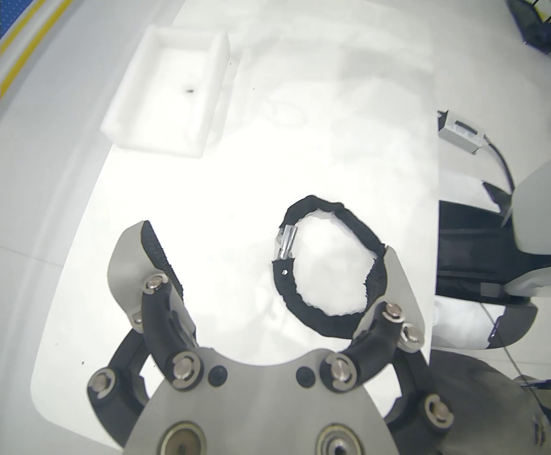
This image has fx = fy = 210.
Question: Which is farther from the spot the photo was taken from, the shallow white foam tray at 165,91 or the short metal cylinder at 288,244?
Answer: My answer is the shallow white foam tray.

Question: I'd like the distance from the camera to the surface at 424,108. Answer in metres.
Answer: Around 0.397 metres.

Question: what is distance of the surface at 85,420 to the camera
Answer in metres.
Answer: I'd estimate 0.260 metres.

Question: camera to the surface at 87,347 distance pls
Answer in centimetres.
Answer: It's roughly 28.4 centimetres from the lens.

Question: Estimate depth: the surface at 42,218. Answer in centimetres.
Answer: Roughly 93.8 centimetres from the viewpoint.

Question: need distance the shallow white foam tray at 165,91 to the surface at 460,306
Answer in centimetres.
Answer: Around 91.9 centimetres.

